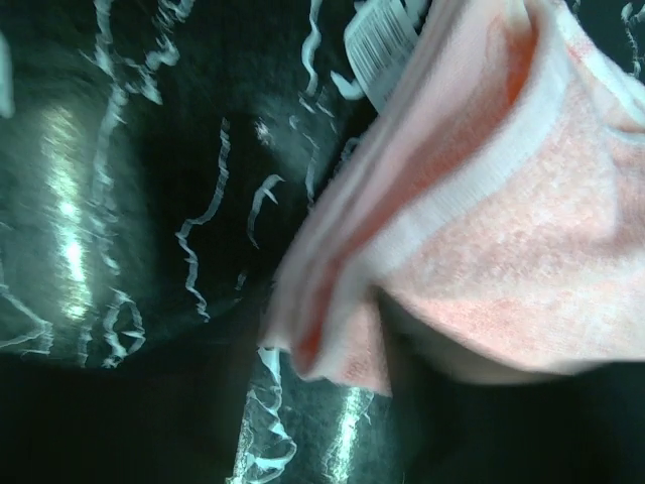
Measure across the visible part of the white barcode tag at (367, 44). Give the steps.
Actual size ~ 2.5 cm
Endpoints: (344, 33), (406, 64)
Size in pixels = sqrt((406 - 344)**2 + (64 - 33)**2) = 69 px
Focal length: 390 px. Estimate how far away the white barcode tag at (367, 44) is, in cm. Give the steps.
Depth = focal length * actual size / size in pixels = 390 * 2.5 / 69 = 14.1 cm
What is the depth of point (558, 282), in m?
0.174
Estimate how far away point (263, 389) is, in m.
0.172
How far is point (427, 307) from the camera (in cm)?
15.7
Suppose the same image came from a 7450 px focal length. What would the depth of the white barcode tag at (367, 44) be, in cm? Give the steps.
Depth = focal length * actual size / size in pixels = 7450 * 2.5 / 69 = 269.9 cm
